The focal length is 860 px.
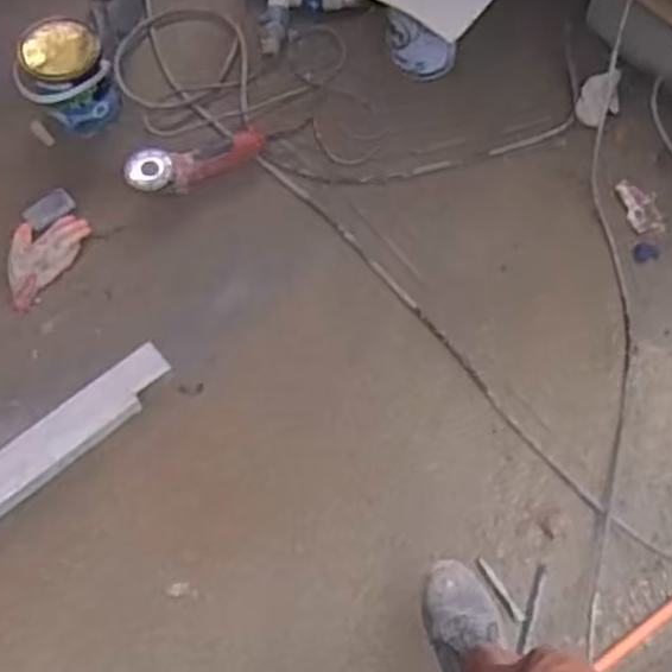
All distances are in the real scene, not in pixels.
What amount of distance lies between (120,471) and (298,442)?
0.33 m

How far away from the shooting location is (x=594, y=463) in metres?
1.57

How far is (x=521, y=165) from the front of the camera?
1.82m

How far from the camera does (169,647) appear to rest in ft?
4.83

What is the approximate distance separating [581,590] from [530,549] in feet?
0.36

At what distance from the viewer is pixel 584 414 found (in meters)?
1.62

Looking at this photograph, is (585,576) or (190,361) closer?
(585,576)

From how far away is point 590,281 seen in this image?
1.73m

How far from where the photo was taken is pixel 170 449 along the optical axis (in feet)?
5.30

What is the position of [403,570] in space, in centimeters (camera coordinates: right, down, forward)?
(11.8, 41.2, 150.6)

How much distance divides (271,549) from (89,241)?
0.75 meters

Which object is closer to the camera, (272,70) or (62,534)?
(62,534)

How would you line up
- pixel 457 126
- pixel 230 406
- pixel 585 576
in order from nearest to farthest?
1. pixel 585 576
2. pixel 230 406
3. pixel 457 126

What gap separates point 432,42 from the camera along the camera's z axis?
182.2 centimetres

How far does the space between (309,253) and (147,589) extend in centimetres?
71.6

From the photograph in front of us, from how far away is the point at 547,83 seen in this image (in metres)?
1.89

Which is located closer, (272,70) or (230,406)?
(230,406)

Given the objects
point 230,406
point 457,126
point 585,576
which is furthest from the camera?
point 457,126

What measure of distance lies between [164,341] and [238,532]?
403 millimetres

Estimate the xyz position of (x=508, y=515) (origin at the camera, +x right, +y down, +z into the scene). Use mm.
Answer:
(314, 327, 1545)

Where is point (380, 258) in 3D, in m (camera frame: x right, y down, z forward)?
(0.092, -0.159, 1.759)

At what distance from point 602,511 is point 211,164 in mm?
1055

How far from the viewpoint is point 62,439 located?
160.3 centimetres
